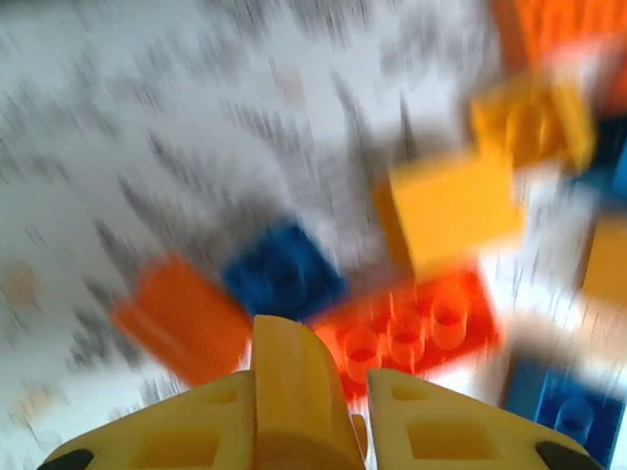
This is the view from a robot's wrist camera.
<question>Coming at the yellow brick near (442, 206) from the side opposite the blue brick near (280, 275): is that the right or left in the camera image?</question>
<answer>right</answer>
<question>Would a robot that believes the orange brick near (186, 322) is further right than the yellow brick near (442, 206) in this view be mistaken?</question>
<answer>yes</answer>
